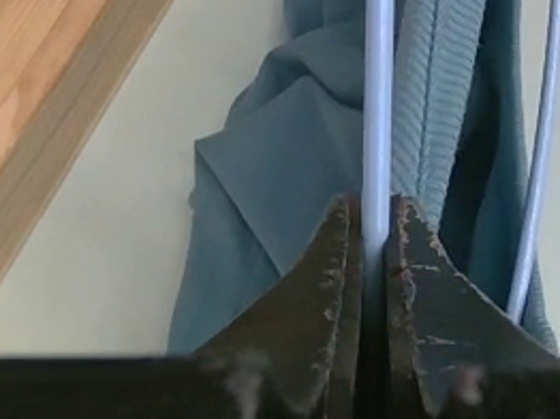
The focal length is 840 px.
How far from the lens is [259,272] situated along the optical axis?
371 millimetres

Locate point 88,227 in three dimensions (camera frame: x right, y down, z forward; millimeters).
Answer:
(-90, 8, 416)

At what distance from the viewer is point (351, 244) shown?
0.12 meters

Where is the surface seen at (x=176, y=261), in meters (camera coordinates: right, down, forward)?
(-0.047, 0.024, 0.404)

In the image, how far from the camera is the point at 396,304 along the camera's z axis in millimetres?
95

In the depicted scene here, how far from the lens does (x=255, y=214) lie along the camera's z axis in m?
0.36

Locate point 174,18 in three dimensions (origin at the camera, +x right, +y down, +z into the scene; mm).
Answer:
(-56, -102, 448)

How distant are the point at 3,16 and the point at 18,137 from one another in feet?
0.36

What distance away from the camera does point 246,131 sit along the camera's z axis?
38.5cm

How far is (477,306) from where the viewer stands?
3.69 inches

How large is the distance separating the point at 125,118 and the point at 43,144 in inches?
1.88

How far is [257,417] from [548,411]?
1.3 centimetres

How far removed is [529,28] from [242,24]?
150 millimetres

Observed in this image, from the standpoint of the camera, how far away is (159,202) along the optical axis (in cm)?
41.5

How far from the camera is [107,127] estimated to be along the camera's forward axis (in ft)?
1.42

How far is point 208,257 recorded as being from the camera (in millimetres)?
384

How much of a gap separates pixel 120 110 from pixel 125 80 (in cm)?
1.7
